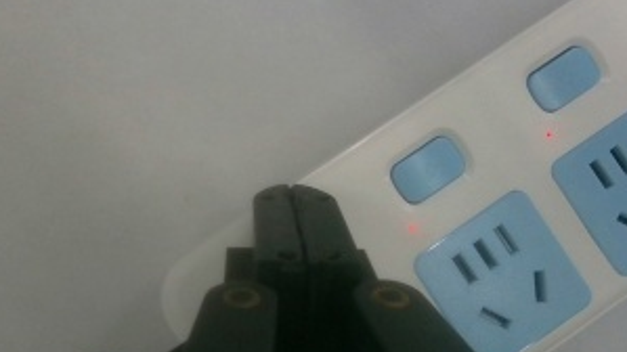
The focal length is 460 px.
What's the real length of the blue switch at <565, 78>, longest dimension?
(A) 3 centimetres
(B) 2 centimetres

B

Width across the blue switch at <565, 78>, please. Measure in centimeters. A rough figure will do.

1 centimetre

At what distance from the camera does the blue switch at <565, 78> appear?
(A) 11 centimetres
(B) 23 centimetres

A

If you stretched a string from the socket at <623, 177> straight to the blue switch at <565, 78>, how long would it be? Measure in centimeters. A rough figure will do.

3 centimetres

